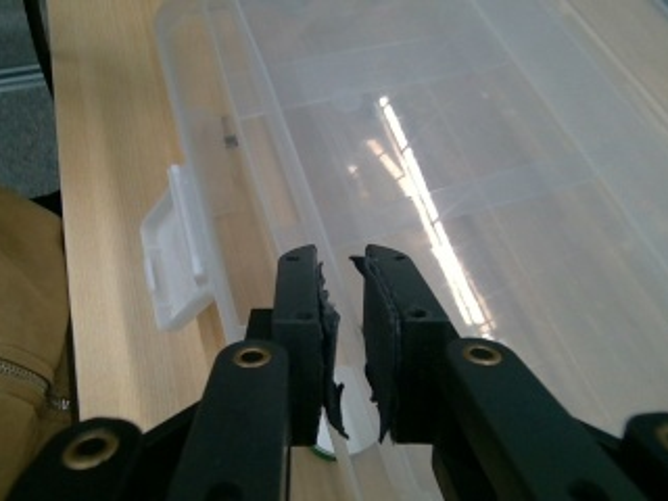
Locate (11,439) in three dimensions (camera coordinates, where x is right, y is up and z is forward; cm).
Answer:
(-16.1, -9.4, 21.4)

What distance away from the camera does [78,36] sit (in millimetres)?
397

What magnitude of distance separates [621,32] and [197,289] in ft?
1.61

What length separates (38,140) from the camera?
3.512 feet

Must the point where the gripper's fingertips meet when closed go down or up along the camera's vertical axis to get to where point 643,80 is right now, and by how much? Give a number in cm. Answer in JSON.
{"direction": "up", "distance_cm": 16.2}

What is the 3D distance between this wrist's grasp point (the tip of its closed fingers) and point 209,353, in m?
0.19

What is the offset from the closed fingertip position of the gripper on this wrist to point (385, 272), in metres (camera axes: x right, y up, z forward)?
(0.009, 0.002, -0.016)

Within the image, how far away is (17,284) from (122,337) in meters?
0.07

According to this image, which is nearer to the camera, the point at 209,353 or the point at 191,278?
the point at 191,278

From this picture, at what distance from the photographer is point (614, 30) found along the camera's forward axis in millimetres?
464

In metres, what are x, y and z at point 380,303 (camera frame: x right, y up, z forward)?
(0.009, -0.010, 0.088)

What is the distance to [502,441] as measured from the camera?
0.05 m

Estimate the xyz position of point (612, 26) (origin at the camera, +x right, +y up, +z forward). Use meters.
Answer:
(0.276, 0.223, 0.467)

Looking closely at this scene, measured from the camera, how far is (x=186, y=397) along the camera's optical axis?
258 millimetres

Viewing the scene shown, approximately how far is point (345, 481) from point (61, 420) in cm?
16.7

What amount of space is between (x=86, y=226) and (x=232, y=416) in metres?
0.30

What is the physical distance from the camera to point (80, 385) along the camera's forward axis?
256mm

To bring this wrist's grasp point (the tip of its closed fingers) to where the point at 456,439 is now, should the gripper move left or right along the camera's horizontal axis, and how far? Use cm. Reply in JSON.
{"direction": "right", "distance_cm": 1.8}

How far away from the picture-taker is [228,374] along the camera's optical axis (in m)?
0.07

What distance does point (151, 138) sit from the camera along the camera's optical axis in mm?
348

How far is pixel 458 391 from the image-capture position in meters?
0.07

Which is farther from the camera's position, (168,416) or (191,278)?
(168,416)

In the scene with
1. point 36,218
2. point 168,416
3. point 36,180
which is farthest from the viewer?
point 36,180

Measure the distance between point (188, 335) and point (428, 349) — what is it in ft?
0.75

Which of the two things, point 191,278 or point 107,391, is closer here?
point 191,278

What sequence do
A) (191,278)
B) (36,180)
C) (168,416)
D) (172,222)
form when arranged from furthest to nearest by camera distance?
(36,180)
(168,416)
(172,222)
(191,278)

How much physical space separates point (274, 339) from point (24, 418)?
222 millimetres
